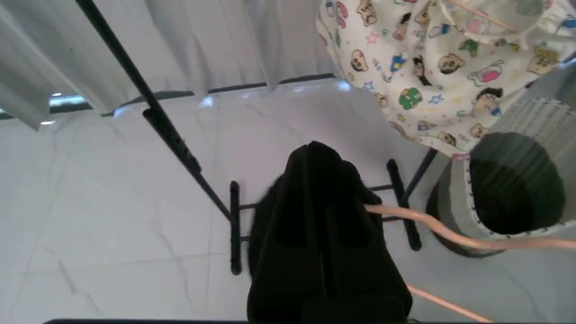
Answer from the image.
closest to lens, the surface at (78,271) or the surface at (440,143): the surface at (440,143)
closest to lens, the surface at (75,137) or the surface at (104,275): the surface at (104,275)
closest to lens, the surface at (401,171) or the surface at (283,121): the surface at (401,171)
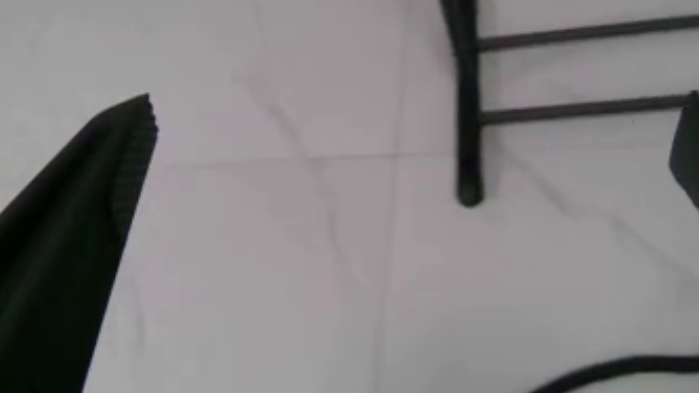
closest to lens, the surface at (11,26) or the surface at (368,364): the surface at (368,364)
closest to lens, the surface at (429,234) or the surface at (162,190): the surface at (429,234)
closest to lens, the surface at (70,101) or the surface at (431,74): the surface at (431,74)
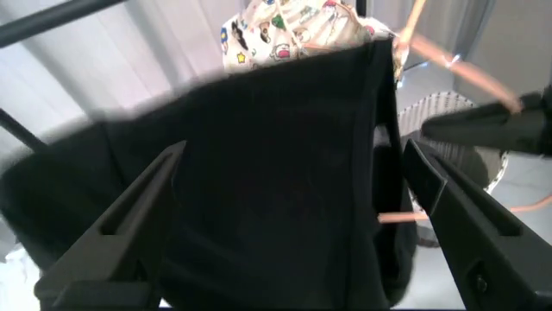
closest to lens, the surface at (252,21) or the surface at (122,45): the surface at (252,21)
closest to lens, the surface at (41,54) or the surface at (462,25): the surface at (41,54)
closest to lens, the surface at (473,60) or the surface at (423,282): the surface at (423,282)
